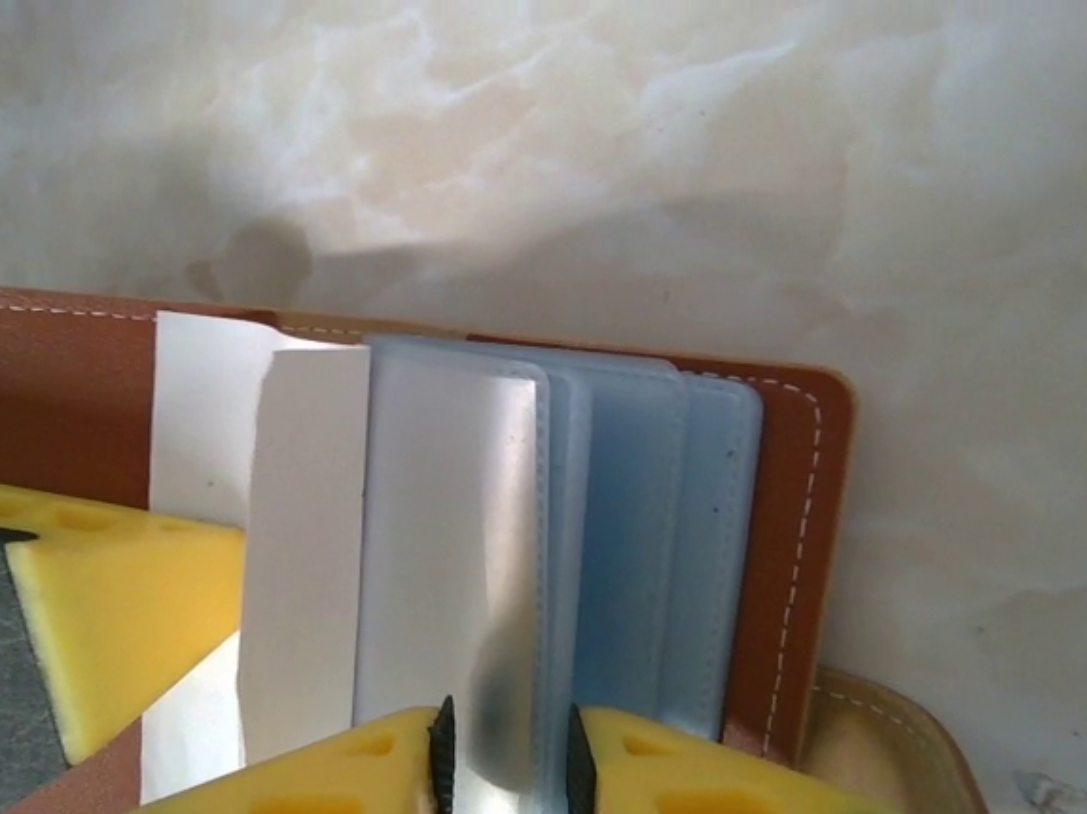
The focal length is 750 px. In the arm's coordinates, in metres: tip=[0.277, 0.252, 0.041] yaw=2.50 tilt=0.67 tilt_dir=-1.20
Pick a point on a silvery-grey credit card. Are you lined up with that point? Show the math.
Silvery-grey credit card: pixel (451, 532)
Spot straight below the gripper: (518, 738)
Gap right in the image ~ -0.011 m
Gap up in the image ~ 0.025 m
Image right, in the arm's axes = (cos(yaw), sin(yaw)) = (cos(2.50), sin(2.50)) = (-0.801, 0.598)
Image up, in the arm's axes = (-sin(yaw), cos(yaw)) = (-0.598, -0.801)
Move = gap right * image right + gap up * image up = -0.011 * (-0.801, 0.598) + 0.025 * (-0.598, -0.801) = (-0.006, -0.027) m
New position = tip + move = (0.277, 0.252) + (-0.006, -0.027) = (0.271, 0.225) m
Distance to move = sqrt((-0.006)**2 + (-0.027)**2) = 0.028 m
Lined up (within 0.02 m)? 0.028 >= 0.02, so no
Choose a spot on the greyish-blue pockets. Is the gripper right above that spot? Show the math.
Greyish-blue pockets: pixel (658, 513)
Spot straight below the gripper: (518, 738)
Gap right in the image ~ 0.012 m
Gap up in the image ~ 0.028 m
Image right, in the arm's axes = (cos(yaw), sin(yaw)) = (cos(2.50), sin(2.50)) = (-0.801, 0.598)
Image up, in the arm's axes = (-sin(yaw), cos(yaw)) = (-0.598, -0.801)
Move = gap right * image right + gap up * image up = 0.012 * (-0.801, 0.598) + 0.028 * (-0.598, -0.801) = (-0.026, -0.015) m
New position = tip + move = (0.277, 0.252) + (-0.026, -0.015) = (0.251, 0.237) m
Distance to move = sqrt((-0.026)**2 + (-0.015)**2) = 0.030 m
Lined up (within 0.02 m)? 0.030 >= 0.02, so no
